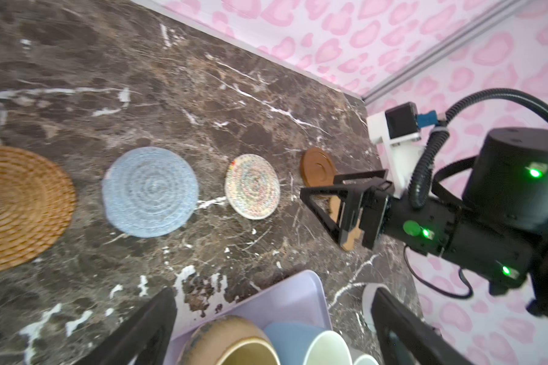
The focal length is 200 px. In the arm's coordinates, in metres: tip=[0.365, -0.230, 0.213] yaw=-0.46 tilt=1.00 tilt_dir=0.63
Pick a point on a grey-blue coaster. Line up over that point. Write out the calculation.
Grey-blue coaster: at (150, 185)
Going straight down, the gripper lands at: (171, 281)
Error right in the picture ≈ -0.041 m
Error up in the picture ≈ 0.103 m
Picture right, in the arm's axes = (cos(yaw), sin(yaw)) = (cos(-0.46), sin(-0.46)) = (0.896, -0.444)
Picture up, in the arm's axes = (-sin(yaw), cos(yaw)) = (0.444, 0.896)
Move = error right × picture right + error up × picture up = -0.041 × (0.896, -0.444) + 0.103 × (0.444, 0.896) = (0.009, 0.110) m
New position = tip + move = (0.365, -0.230) + (0.009, 0.110) = (0.374, -0.120) m
Length of the move = √(0.009² + 0.110²) = 0.110 m
Lined up before the move (within 0.02 m)? 0.110 ≥ 0.02, so no
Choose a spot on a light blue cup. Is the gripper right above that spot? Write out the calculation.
Light blue cup: at (305, 344)
Going straight down, the gripper lands at: (171, 281)
Error right in the picture ≈ 0.122 m
Error up in the picture ≈ -0.058 m
Picture right, in the arm's axes = (cos(yaw), sin(yaw)) = (cos(-0.46), sin(-0.46)) = (0.896, -0.444)
Picture up, in the arm's axes = (-sin(yaw), cos(yaw)) = (0.444, 0.896)
Move = error right × picture right + error up × picture up = 0.122 × (0.896, -0.444) + (-0.058) × (0.444, 0.896) = (0.084, -0.106) m
New position = tip + move = (0.365, -0.230) + (0.084, -0.106) = (0.449, -0.336) m
Length of the move = √(0.084² + (-0.106)²) = 0.135 m
Lined up (within 0.02 m)? 0.135 ≥ 0.02, so no
